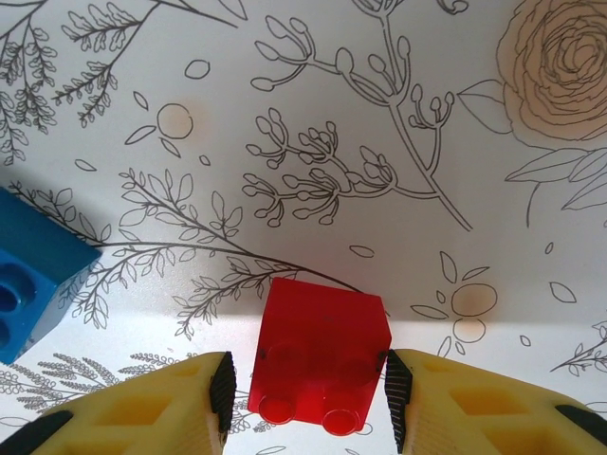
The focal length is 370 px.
The blue brick at 28,285 sits on which side of the fingers, left or right? Answer: Left
Q: how far are the fingertips from the red brick at 322,332? Answer: 1.1 cm
Compute the up-down displacement of the blue brick at 28,285 from the gripper's pointing axis in the end effector's frame. Answer: Up 2.2 cm
